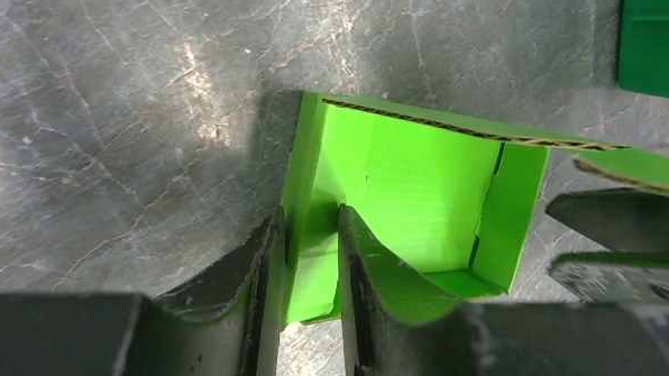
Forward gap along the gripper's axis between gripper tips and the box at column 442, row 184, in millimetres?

Approx. 44 millimetres.

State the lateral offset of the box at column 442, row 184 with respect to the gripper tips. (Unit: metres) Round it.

Looks like 0.06 metres right.

